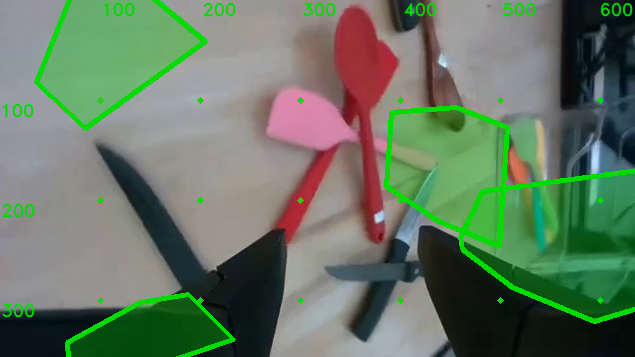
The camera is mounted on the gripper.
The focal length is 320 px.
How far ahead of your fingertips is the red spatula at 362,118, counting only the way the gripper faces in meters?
The forward offset of the red spatula at 362,118 from the gripper's fingertips along the tool axis is 0.159 metres.
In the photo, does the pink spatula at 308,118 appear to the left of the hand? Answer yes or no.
yes
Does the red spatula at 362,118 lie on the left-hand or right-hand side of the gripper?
In the photo, the red spatula at 362,118 is found to the right of the gripper.
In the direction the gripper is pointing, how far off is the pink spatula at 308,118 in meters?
The along-axis distance from the fingertips to the pink spatula at 308,118 works out to 0.141 metres.
